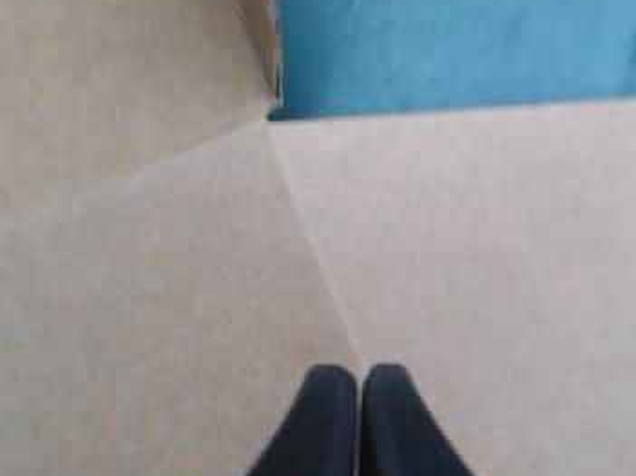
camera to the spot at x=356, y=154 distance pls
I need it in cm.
22.7

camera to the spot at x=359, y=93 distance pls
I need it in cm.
22.6

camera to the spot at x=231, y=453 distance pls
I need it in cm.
23.6

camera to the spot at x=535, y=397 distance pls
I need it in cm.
22.7

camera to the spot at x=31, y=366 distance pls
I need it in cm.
23.6

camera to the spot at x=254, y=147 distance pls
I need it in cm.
23.0

